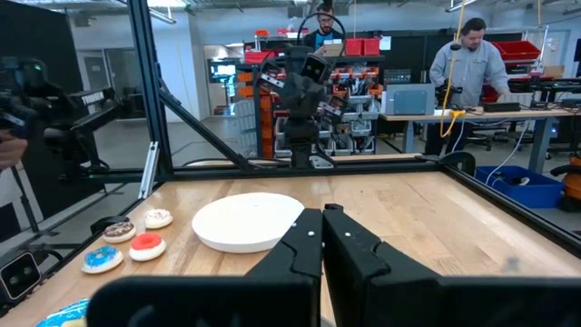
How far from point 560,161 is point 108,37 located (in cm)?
597.3

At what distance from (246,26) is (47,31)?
279.8cm

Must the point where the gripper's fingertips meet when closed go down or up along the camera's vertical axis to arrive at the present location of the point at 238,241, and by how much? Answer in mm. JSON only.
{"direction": "down", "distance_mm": 99}

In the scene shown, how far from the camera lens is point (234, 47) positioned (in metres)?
4.561

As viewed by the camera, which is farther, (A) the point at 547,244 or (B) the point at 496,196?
(B) the point at 496,196

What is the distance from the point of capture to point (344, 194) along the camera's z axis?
25.07 inches

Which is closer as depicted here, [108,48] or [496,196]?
[496,196]

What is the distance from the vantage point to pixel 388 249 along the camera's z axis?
70 millimetres

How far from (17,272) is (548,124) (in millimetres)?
2943

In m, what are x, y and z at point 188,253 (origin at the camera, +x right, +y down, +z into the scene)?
(-0.157, 0.135, 0.439)

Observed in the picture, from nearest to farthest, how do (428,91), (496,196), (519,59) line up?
(496,196), (428,91), (519,59)

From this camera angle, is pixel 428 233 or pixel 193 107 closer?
pixel 428 233

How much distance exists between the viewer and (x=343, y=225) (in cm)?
8.6

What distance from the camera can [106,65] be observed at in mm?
4442

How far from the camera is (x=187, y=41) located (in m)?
4.437

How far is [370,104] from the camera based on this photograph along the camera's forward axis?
7.203 ft

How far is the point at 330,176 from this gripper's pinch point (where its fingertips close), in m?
0.656

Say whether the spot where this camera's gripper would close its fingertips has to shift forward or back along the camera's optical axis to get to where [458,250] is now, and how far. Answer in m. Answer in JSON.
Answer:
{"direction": "forward", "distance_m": 0.313}

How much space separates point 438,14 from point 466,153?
4.565m

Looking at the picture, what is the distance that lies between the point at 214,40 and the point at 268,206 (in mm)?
4614

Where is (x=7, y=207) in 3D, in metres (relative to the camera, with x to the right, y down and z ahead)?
(-1.939, 0.294, 1.970)

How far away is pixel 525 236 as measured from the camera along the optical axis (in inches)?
17.69

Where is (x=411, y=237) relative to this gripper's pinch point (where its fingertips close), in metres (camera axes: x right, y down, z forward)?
(0.178, 0.097, 0.352)

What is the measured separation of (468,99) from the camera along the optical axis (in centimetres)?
236.1

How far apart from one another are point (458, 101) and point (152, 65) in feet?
7.881

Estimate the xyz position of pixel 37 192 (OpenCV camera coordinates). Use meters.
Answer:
(-1.886, 0.205, 2.137)

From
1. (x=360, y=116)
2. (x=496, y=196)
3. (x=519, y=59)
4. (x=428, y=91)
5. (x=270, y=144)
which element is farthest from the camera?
(x=519, y=59)
